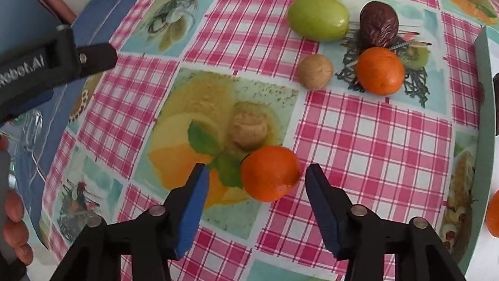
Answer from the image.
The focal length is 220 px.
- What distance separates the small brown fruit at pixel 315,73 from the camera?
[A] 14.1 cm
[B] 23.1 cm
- [A]
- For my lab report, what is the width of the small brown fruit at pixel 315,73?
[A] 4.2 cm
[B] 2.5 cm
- [B]
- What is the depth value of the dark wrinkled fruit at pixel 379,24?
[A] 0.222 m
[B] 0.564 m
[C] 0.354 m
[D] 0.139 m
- [D]
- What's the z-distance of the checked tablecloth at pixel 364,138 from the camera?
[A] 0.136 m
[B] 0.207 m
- [A]
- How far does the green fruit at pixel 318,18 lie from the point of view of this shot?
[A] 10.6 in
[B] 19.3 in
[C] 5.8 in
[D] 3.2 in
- [C]
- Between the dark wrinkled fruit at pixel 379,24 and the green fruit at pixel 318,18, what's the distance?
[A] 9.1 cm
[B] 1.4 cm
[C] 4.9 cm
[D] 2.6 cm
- [C]
